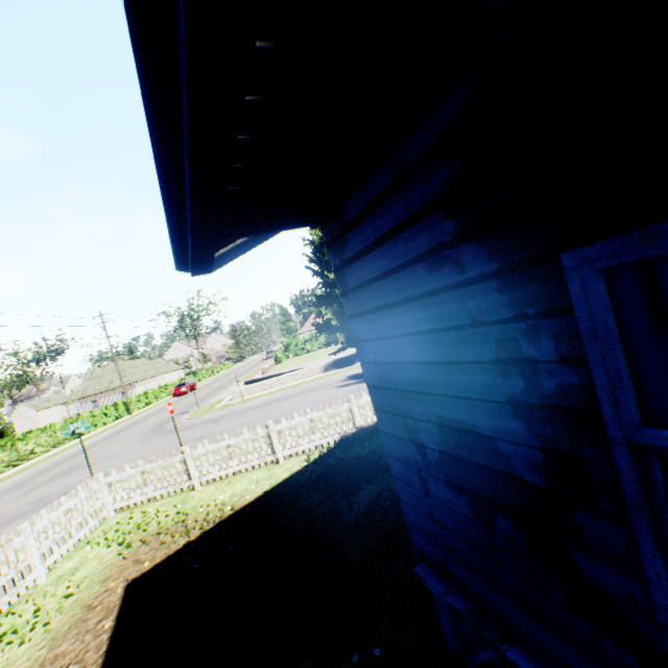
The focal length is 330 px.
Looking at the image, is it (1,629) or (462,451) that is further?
(1,629)

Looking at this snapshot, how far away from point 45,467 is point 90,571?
19248 mm

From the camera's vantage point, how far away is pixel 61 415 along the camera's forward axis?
71375mm

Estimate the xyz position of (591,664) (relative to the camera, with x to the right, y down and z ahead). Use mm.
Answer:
(1382, 1774, 1794)

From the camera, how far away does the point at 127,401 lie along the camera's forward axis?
36.8m

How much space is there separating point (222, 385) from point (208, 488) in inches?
1310

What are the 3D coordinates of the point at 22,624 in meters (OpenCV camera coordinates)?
(-5.41, 5.05, 5.80)

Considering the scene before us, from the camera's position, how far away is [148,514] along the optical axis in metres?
8.93

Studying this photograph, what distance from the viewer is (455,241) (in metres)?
1.82

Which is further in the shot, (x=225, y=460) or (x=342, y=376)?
(x=342, y=376)

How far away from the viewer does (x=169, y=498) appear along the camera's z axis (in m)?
9.60

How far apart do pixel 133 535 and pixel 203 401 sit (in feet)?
78.1

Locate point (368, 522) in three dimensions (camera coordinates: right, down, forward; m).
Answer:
(0.60, 3.25, 5.77)

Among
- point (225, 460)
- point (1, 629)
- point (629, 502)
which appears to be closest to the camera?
point (629, 502)

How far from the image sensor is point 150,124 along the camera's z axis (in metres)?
1.27

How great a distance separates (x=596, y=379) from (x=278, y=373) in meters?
36.0

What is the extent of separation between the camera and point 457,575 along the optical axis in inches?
108

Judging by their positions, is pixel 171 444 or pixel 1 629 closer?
pixel 1 629

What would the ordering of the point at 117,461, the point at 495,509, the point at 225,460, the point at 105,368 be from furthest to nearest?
the point at 105,368, the point at 117,461, the point at 225,460, the point at 495,509

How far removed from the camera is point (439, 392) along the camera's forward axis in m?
2.30

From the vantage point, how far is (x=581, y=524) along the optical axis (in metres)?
1.61

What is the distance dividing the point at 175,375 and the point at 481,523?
80.2m

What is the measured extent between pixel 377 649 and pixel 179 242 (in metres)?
4.45
